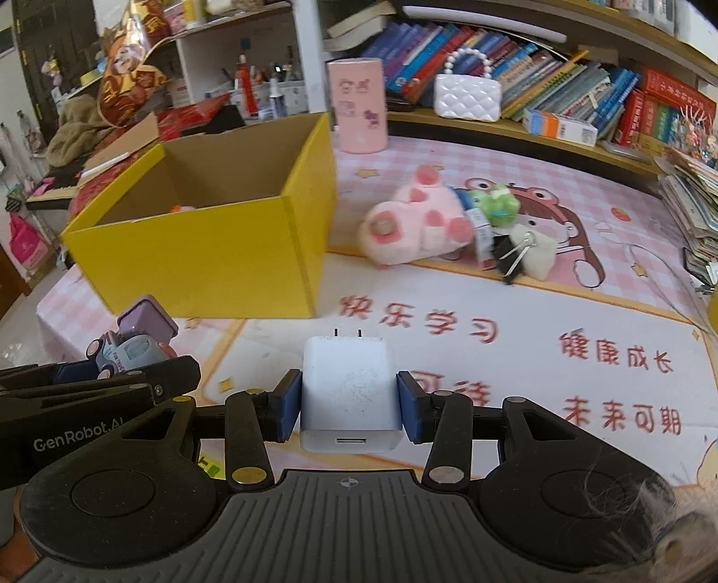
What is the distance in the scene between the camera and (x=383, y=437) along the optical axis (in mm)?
118

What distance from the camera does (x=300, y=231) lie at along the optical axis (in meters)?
0.233

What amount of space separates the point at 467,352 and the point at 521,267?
0.110 m

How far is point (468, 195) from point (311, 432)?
312mm

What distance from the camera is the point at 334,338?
14.4 centimetres

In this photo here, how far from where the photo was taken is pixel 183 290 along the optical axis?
26.9 centimetres

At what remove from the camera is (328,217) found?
360 millimetres

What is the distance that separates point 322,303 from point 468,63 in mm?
541

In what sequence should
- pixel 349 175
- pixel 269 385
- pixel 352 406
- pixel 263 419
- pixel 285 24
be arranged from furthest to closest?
pixel 285 24 → pixel 349 175 → pixel 269 385 → pixel 352 406 → pixel 263 419

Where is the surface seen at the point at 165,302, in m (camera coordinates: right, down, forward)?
(-0.170, 0.004, 0.283)

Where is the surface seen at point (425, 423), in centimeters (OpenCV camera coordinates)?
(2.4, 3.8, 9.4)

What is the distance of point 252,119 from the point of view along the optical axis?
764 millimetres

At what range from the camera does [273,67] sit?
29.18 inches

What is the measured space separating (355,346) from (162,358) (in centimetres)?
9.9

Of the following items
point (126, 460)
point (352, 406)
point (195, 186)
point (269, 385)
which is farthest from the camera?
point (195, 186)

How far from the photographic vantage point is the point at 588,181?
440mm

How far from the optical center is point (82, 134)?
751mm

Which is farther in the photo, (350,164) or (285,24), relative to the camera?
(285,24)

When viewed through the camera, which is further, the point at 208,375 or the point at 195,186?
the point at 195,186

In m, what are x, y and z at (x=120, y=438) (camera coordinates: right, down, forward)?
(-0.053, 0.033, 0.060)

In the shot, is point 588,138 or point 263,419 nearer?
point 263,419

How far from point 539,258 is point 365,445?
259 mm

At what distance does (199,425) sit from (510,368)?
0.740 ft
